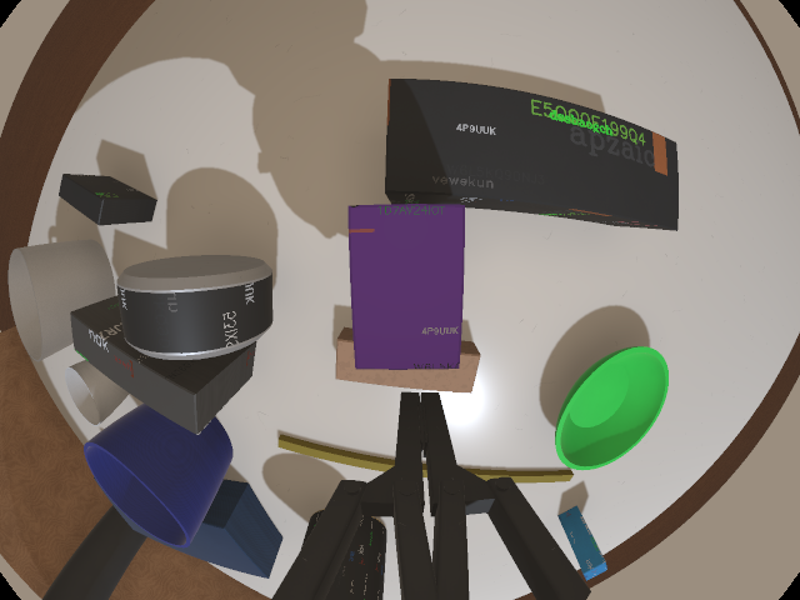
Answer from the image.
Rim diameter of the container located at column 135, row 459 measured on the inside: 9.7 centimetres
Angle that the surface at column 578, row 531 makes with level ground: 90°
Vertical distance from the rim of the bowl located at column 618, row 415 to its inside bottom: 2.6 centimetres
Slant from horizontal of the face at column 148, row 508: 88°
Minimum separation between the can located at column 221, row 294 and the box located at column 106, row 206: 4.6 centimetres
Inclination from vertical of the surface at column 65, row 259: 2°
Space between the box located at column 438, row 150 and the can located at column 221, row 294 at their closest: 6.6 centimetres
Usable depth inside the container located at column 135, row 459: 8.6 centimetres
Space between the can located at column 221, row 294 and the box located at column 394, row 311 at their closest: 4.9 centimetres
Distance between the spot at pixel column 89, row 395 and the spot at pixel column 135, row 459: 14.7 centimetres
